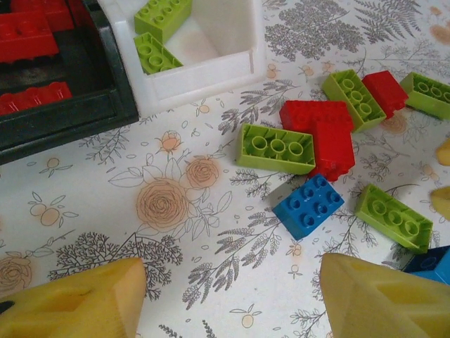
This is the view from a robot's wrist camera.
How close are the fingertips to the smooth-walled black rectangular bin at (100, 105), distance-wise (cm)? Answer: 15.5 centimetres
I need to center on the blue lego at (314, 201). Shift left or right? Answer: right
how much further forward from the jaw tips to the lime green lego at (378, 209)
I need it in cm. Answer: 13.1 centimetres
From the fingertips, how far forward (along the gripper axis) is the blue lego at (314, 201) (cm)? Answer: 11.5 centimetres
Must the end effector translate rightward to align with the lime green lego at (378, 209)? True or false? Answer: true
